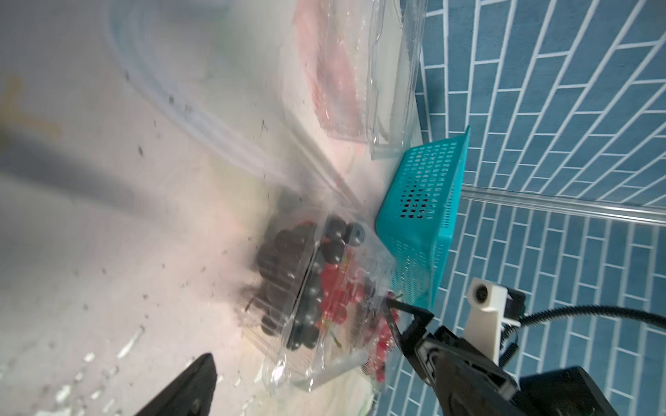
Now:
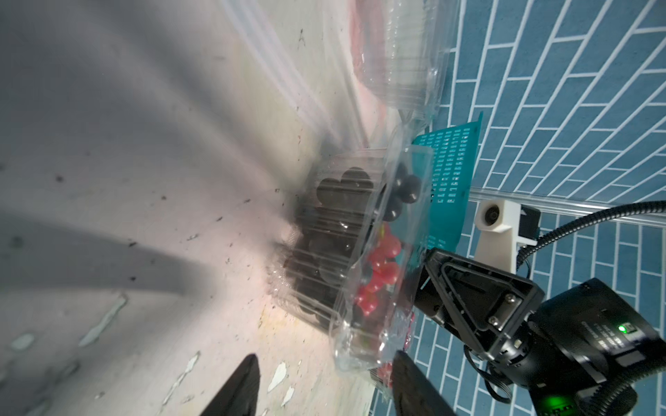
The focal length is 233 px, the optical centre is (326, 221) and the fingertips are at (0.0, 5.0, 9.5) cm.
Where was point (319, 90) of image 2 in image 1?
[284, 156]
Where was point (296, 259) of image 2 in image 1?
[258, 299]
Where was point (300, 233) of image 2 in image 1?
[261, 278]
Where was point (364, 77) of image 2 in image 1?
[331, 129]
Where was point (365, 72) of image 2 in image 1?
[332, 125]
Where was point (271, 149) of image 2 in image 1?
[243, 212]
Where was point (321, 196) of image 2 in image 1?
[277, 246]
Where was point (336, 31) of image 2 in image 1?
[298, 105]
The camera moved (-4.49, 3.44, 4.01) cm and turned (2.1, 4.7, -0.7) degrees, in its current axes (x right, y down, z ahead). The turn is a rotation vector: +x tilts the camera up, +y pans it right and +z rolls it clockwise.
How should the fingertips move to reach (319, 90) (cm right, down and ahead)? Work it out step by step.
Match in image 1: (284, 156)
Lens distortion: small
With the camera's turn undone = (284, 156) rotated by (-2.1, -4.7, 0.7) degrees = (265, 163)
Parallax in y = 163 - 90 = 73 px
Pixels from centre = 163 - 221 = -58 px
Depth = (focal length * move down - pixels from centre * move ahead) / parallax = (233 * 3.44 - (-58) * 4.01) / 73 = (801.52 - (-232.58)) / 73 = 1034.1 / 73 = 14.2 cm
Right of the camera ~ -0.4 cm
Down from the camera ~ -7.5 cm
From the fingertips = (right, down, depth) - fingertips = (-0.4, -7.5, 14.2) - (0.0, 5.0, 9.5) = (-0.4, -12.5, 4.7) cm
Is that point where the fingertips would close? no
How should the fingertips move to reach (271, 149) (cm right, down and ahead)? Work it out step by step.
Match in image 1: (243, 212)
Lens distortion: small
With the camera's turn undone = (243, 212) rotated by (-2.1, -4.7, 0.7) degrees = (221, 219)
Parallax in y = 219 - 149 = 70 px
Pixels from centre = 219 - 221 = -2 px
Depth = (focal length * move down - pixels from centre * move ahead) / parallax = (233 * 3.44 - (-2) * 4.01) / 70 = (801.52 - (-8.02)) / 70 = 809.54 / 70 = 11.6 cm
Right of the camera ~ -2.7 cm
Down from the camera ~ -3.3 cm
From the fingertips = (right, down, depth) - fingertips = (-2.7, -3.3, 11.6) - (0.0, 5.0, 9.5) = (-2.7, -8.3, 2.1) cm
Is that point where the fingertips would close? no
